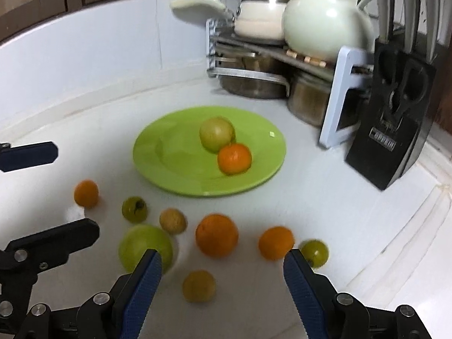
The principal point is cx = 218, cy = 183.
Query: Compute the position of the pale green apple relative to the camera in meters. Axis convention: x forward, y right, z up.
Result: (0.302, -0.007, 0.073)
